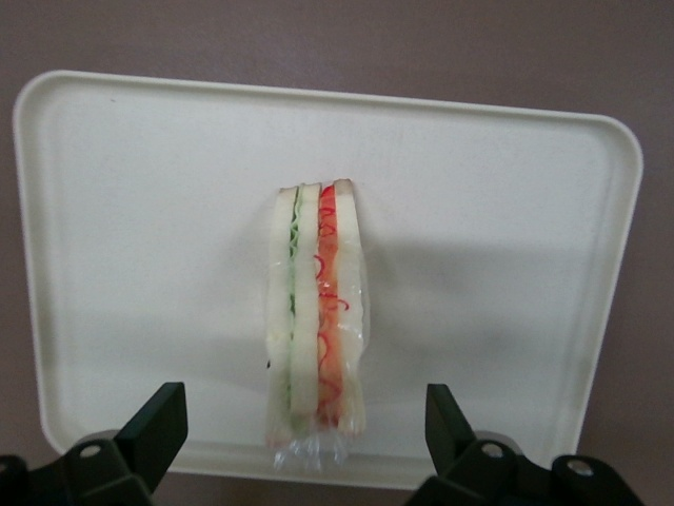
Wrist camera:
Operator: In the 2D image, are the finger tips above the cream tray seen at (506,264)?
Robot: no
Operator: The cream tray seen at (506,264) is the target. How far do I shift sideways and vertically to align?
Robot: right by 12.2 cm; up by 3.1 cm
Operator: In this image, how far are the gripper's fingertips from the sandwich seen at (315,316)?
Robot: 4.5 cm
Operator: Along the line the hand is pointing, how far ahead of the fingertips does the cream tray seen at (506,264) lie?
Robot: 11.0 cm
